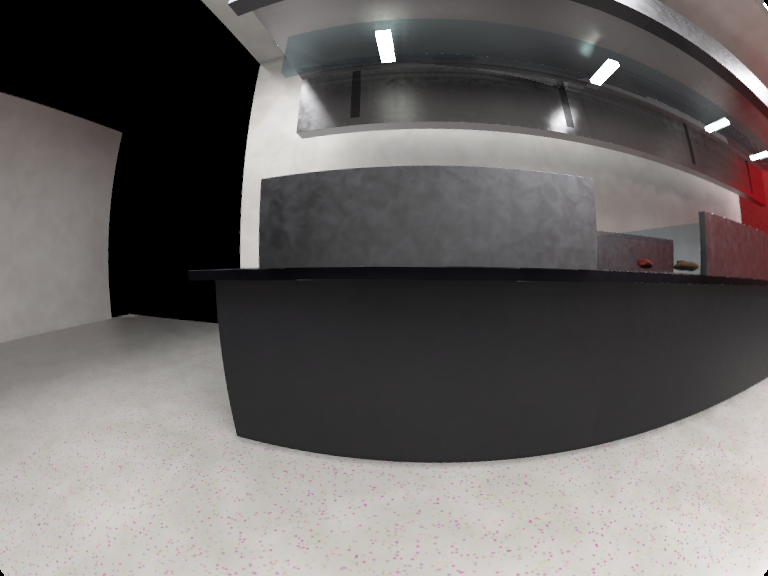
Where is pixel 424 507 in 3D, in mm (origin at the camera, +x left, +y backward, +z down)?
(-160, -897, 867)

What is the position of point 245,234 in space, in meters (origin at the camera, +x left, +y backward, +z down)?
(1.712, -3.230, -0.661)

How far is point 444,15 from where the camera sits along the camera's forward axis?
4.113 feet

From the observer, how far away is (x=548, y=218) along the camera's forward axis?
0.924 m

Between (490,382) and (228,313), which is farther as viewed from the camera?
(228,313)

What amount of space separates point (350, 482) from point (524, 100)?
282.8 cm

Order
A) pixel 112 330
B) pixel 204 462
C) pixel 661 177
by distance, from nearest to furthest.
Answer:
pixel 204 462, pixel 661 177, pixel 112 330

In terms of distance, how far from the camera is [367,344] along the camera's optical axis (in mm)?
1180

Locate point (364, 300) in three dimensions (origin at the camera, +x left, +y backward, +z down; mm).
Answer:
(79, -1166, 51)

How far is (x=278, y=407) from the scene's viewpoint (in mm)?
1265

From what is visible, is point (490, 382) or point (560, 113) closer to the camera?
point (490, 382)

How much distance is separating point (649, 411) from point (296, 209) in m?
2.099

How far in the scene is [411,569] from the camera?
0.595 meters

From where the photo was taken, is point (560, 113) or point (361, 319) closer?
point (361, 319)

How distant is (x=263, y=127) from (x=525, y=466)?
13.787ft

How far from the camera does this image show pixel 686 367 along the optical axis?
97.0 cm

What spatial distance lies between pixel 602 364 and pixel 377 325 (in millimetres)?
1089

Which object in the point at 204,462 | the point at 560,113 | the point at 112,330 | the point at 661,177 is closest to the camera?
the point at 204,462

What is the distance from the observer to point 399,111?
6.405 feet

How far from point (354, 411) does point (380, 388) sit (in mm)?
174

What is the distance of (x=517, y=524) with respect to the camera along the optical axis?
729mm

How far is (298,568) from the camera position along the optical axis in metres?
0.574

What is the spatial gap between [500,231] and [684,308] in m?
1.282
